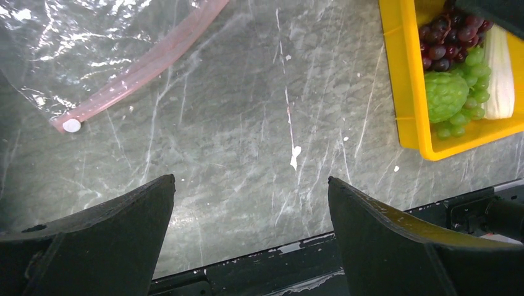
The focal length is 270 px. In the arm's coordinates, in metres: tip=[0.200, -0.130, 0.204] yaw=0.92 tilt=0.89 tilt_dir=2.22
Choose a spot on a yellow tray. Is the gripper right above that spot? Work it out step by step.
Yellow tray: pixel (406, 13)
Going straight down, the gripper lands at: (207, 156)
Offset right in the picture ≈ 0.239 m
Offset up in the picture ≈ 0.185 m
Picture right, in the arm's axes = (cos(yaw), sin(yaw)) = (cos(0.92), sin(0.92)) = (0.606, 0.796)
Picture up, in the arm's axes = (-sin(yaw), cos(yaw)) = (-0.796, 0.606)
Move = offset right × picture right + offset up × picture up = 0.239 × (0.606, 0.796) + 0.185 × (-0.796, 0.606) = (-0.002, 0.302) m
Target = tip + move = (0.200, -0.130) + (-0.002, 0.302) = (0.198, 0.172) m
Length of the move = √((-0.002)² + 0.302²) = 0.302 m
Lined up (within 0.02 m)? 0.302 ≥ 0.02, so no
